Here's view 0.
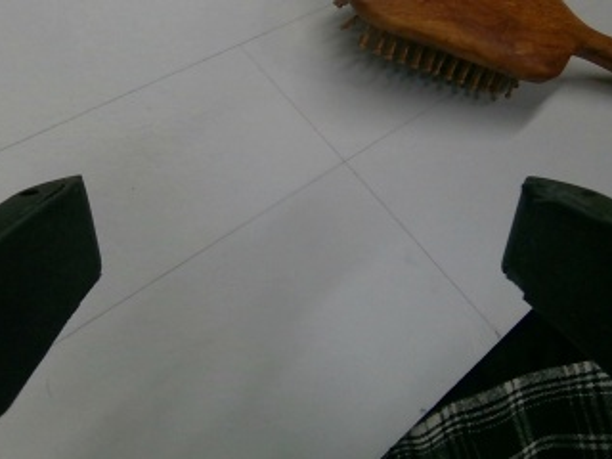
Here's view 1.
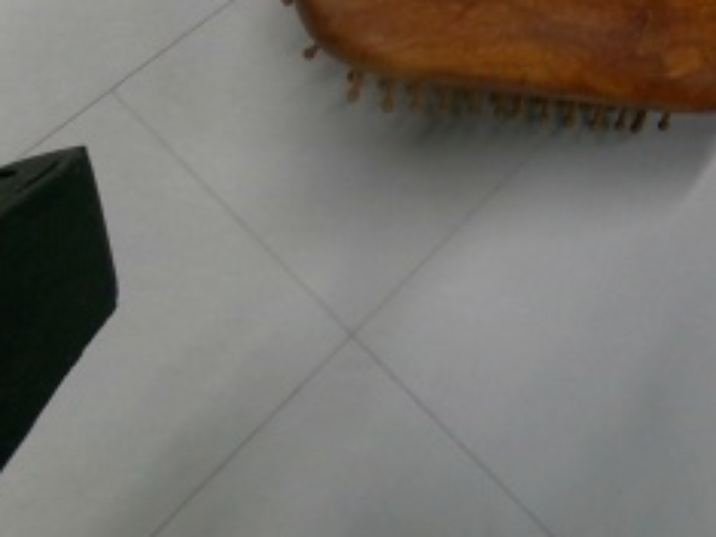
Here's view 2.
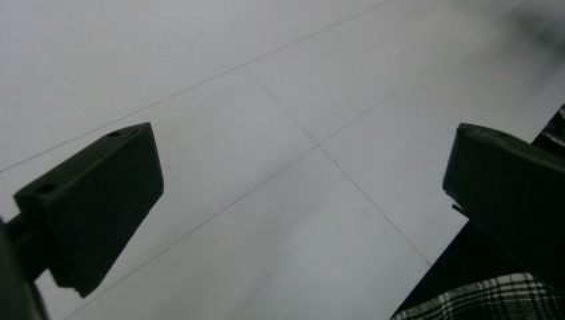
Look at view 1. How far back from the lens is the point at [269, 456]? 6.3 inches.
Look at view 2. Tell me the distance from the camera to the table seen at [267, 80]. 9.3 inches.
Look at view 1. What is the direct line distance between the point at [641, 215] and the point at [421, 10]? 3.5 inches.
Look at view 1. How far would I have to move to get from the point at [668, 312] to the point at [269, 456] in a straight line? 4.4 inches.
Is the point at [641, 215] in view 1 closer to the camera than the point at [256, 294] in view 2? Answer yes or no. No.
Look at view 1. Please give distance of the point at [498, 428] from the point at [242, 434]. 2.5 inches.
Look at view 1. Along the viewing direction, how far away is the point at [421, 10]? 5.5 inches.
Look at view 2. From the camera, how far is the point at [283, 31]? 10.6 inches.
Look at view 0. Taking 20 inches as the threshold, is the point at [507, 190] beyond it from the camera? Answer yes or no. No.
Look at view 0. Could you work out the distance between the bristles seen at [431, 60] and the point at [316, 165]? 3.3 inches.
